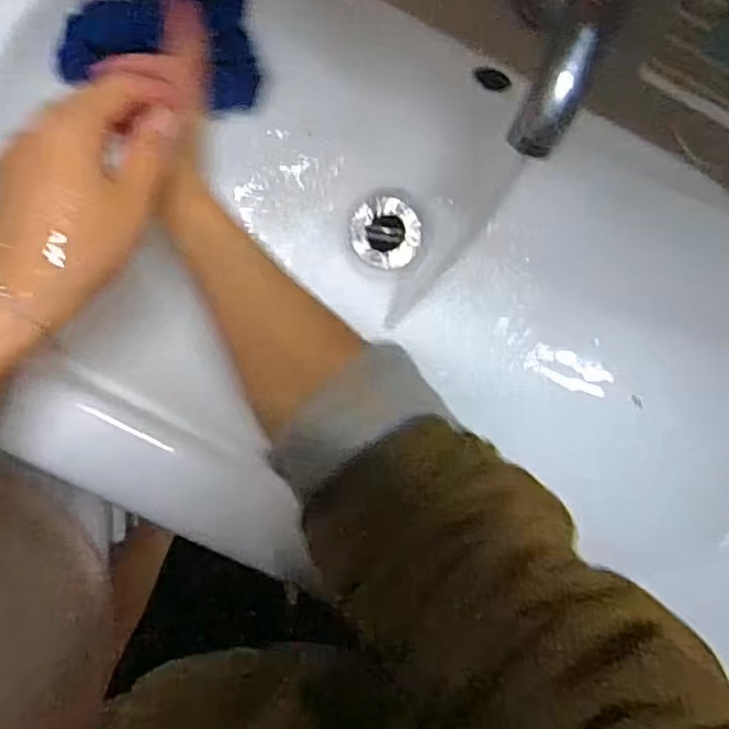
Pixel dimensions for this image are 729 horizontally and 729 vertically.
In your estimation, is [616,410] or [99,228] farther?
[616,410]

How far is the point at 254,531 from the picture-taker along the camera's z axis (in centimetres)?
42.8

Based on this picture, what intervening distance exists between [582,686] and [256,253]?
0.807 ft

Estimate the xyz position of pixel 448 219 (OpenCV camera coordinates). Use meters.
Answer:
(0.068, -0.123, 0.537)

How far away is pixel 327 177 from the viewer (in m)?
0.523

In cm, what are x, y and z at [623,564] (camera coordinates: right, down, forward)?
(19.2, 13.9, 56.1)

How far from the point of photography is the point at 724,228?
46.1cm

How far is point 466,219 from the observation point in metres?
0.533

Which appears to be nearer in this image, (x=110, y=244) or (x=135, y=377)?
(x=110, y=244)

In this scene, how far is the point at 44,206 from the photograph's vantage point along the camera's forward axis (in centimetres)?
25.2

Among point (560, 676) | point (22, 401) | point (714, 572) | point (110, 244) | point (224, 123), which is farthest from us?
point (714, 572)

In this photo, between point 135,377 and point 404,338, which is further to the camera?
point 404,338

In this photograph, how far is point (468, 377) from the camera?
57.2 centimetres

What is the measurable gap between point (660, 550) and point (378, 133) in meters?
0.376

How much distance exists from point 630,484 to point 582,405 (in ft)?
0.214

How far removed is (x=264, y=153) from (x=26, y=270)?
285 millimetres

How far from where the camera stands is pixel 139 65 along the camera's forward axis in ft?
1.270

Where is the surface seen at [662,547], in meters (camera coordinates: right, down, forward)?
(0.217, 0.124, 0.548)

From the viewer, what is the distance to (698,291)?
1.634 ft

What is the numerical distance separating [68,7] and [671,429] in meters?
0.523

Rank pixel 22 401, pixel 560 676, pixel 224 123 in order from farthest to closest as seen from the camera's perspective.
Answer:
1. pixel 224 123
2. pixel 22 401
3. pixel 560 676

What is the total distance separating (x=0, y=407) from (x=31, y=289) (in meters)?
0.157

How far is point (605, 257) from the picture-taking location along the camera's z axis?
0.520m
